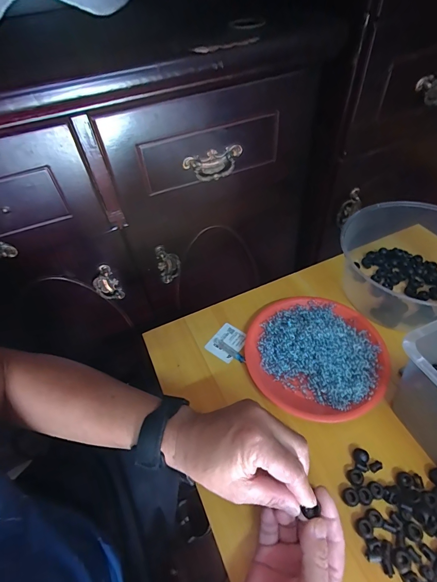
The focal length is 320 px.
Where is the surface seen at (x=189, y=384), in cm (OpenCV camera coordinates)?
(-4.3, 13.7, 46.8)

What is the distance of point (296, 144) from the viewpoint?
1.604ft

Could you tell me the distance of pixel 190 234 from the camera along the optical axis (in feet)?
1.850

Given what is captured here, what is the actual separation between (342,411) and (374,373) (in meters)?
0.073

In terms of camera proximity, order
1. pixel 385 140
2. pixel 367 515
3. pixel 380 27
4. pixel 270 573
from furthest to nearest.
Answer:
pixel 385 140 > pixel 380 27 > pixel 367 515 > pixel 270 573

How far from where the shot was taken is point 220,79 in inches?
14.70

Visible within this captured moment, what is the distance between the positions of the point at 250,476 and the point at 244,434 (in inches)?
1.65

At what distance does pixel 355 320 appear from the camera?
19.12 inches

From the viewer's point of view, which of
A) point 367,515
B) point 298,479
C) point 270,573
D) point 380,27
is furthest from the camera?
point 380,27

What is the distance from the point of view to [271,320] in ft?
1.632

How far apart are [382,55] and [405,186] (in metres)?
0.271

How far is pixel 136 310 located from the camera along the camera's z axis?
25.09 inches

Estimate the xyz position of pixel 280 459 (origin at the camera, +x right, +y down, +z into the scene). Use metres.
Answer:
(0.052, 0.141, 0.268)

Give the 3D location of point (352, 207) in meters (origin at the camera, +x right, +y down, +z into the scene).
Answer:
(0.244, -0.153, 0.584)

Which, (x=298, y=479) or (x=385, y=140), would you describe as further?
(x=385, y=140)

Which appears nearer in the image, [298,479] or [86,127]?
[298,479]

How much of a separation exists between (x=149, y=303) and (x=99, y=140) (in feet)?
1.043

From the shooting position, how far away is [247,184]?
1.697 feet

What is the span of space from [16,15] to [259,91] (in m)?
0.550

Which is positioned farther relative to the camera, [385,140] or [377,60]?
[385,140]

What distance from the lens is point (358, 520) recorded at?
0.346m

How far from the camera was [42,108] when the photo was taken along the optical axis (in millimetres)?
330

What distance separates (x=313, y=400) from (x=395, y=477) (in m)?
0.120
